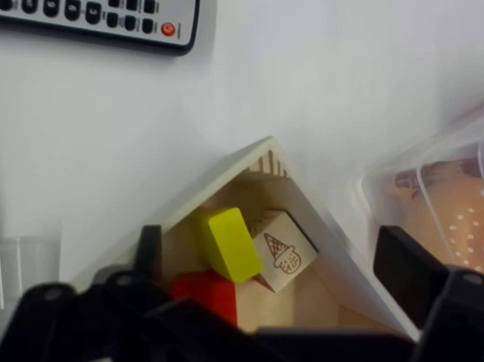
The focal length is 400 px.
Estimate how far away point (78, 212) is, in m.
0.216
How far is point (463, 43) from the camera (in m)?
0.265
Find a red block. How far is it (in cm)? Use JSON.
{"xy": [202, 285], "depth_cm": 19.7}
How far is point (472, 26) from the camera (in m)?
0.267
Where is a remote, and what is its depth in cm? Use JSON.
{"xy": [152, 25], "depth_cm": 20.4}
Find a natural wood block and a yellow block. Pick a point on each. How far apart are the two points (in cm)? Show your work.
Natural wood block: pixel (287, 252), depth: about 20.3 cm
Yellow block: pixel (224, 239), depth: about 17.2 cm
Offset in the image plane: about 3.6 cm
Depth offset = 20.3 - 17.2 = 3.1 cm
Distance = sqrt(offset in the image plane^2 + depth offset^2) = sqrt(3.6^2 + 3.1^2) = 4.8 cm
